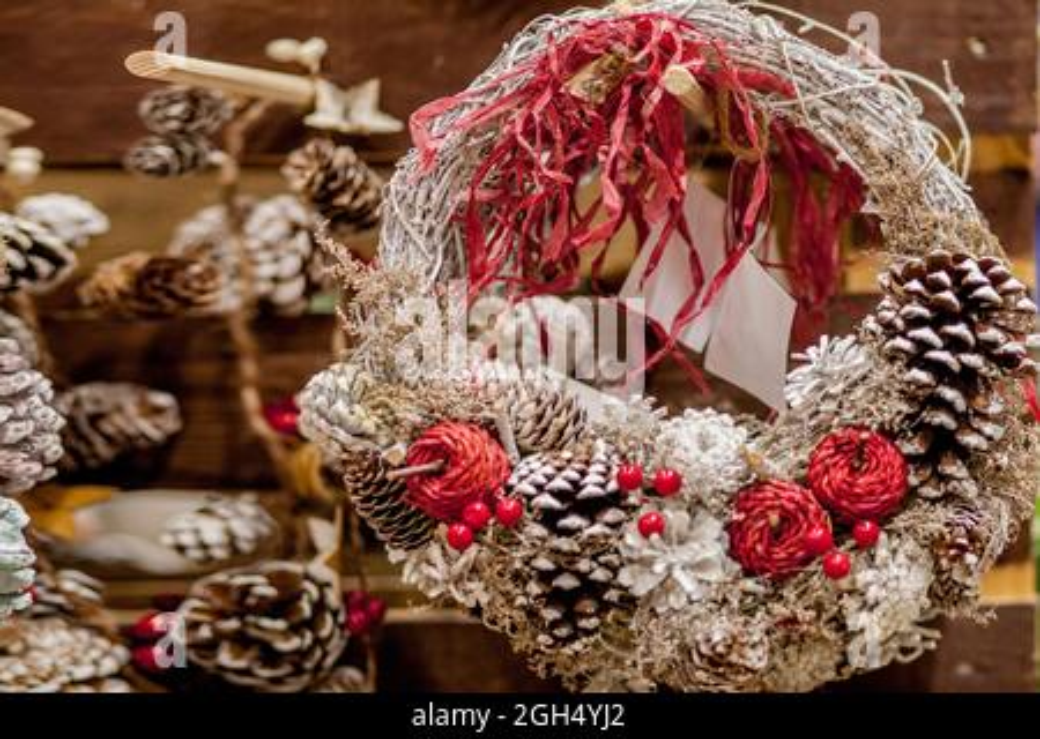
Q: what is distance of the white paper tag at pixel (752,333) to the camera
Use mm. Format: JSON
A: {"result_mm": 834}
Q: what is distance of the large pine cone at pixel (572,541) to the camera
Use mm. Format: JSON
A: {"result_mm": 761}
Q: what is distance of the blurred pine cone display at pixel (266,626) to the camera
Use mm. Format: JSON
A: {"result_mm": 904}
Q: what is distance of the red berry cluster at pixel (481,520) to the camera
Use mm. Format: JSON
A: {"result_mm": 769}
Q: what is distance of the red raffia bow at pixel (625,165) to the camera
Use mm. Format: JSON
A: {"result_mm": 856}
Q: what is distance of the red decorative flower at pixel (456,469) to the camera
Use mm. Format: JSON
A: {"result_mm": 768}
